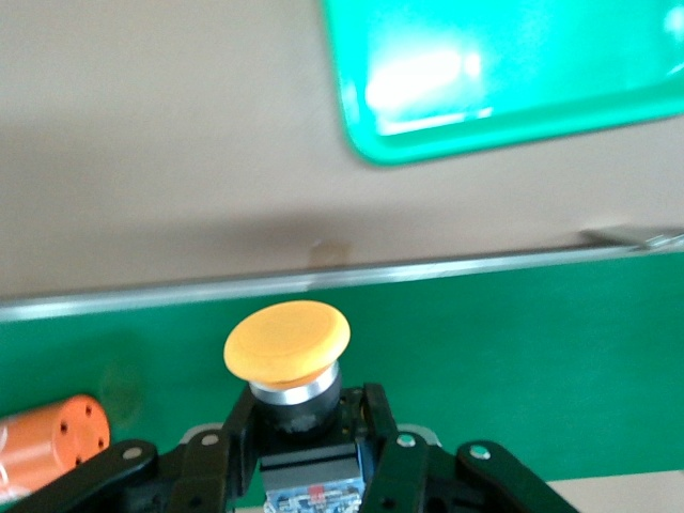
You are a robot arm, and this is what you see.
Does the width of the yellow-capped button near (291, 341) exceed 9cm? no
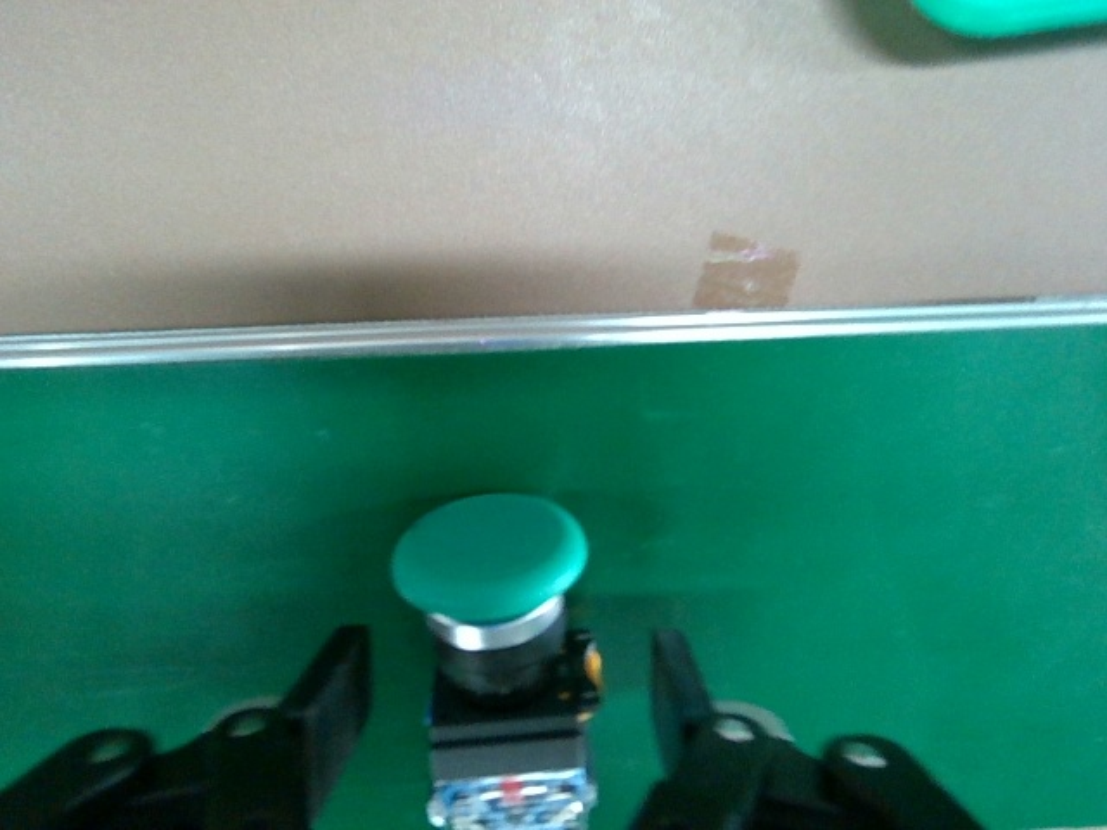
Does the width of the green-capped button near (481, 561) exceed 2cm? yes
